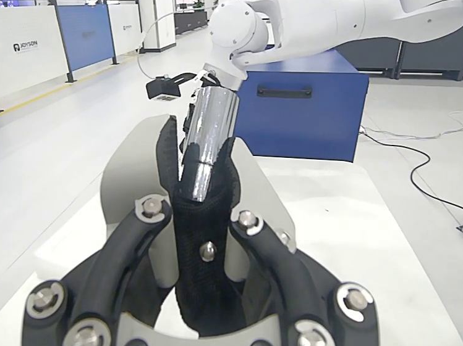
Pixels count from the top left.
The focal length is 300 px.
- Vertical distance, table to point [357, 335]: 29.5 cm
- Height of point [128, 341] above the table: 29.7 cm
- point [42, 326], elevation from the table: 29.7 cm
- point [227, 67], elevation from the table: 27.5 cm
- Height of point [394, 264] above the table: 0.0 cm
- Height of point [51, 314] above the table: 29.8 cm
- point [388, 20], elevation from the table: 34.4 cm
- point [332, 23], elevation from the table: 34.0 cm
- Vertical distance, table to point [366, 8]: 36.1 cm
